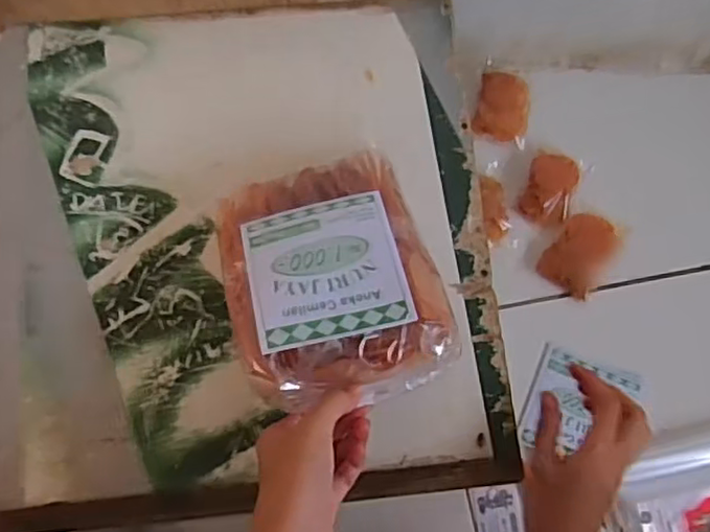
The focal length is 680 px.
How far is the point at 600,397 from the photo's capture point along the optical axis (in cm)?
45.5

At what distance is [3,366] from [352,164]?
28.8 cm

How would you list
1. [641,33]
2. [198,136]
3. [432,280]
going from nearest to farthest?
1. [432,280]
2. [198,136]
3. [641,33]

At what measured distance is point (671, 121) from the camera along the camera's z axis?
30.96 inches

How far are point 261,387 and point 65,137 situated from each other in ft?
0.924

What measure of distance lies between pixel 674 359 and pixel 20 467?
0.746 m

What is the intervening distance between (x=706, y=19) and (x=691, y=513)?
499 mm

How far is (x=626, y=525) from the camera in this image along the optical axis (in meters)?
0.595

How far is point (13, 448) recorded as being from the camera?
0.485 metres

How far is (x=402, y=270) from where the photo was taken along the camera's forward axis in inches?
16.81

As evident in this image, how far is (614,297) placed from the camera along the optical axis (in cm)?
90.1

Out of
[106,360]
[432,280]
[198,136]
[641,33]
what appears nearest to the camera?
[432,280]

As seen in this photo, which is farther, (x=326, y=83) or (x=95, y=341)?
(x=326, y=83)

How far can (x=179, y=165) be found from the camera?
54.0 cm

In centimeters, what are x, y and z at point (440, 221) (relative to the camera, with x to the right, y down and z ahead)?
(6.6, -3.5, 52.2)

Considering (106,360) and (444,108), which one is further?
(444,108)

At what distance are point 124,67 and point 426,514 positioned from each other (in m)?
0.467

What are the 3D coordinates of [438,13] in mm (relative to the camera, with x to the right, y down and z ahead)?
(70, -213, 564)

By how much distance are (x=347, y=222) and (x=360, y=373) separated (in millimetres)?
99

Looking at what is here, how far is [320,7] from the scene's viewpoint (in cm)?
57.7

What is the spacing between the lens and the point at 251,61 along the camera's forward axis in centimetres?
56.2

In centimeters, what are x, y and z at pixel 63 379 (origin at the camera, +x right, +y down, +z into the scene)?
(-20.1, 7.8, 47.9)
